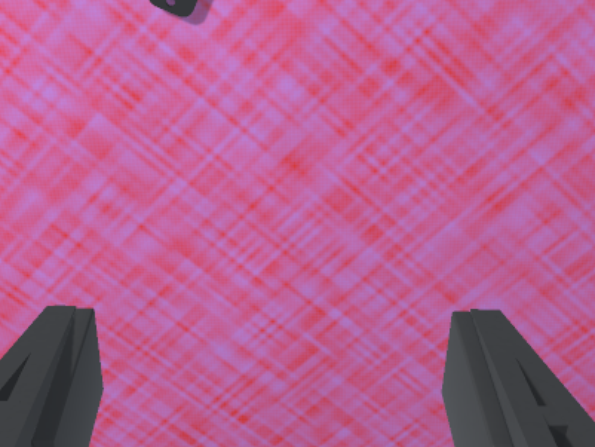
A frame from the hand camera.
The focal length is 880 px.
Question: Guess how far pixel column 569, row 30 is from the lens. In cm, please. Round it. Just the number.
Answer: 38

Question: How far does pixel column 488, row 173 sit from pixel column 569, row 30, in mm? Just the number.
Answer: 73

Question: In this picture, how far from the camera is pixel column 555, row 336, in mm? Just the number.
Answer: 460

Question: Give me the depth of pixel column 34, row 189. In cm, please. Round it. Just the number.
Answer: 41

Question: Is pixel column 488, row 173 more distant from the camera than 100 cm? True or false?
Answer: False

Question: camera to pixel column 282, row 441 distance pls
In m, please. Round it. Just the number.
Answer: 0.49

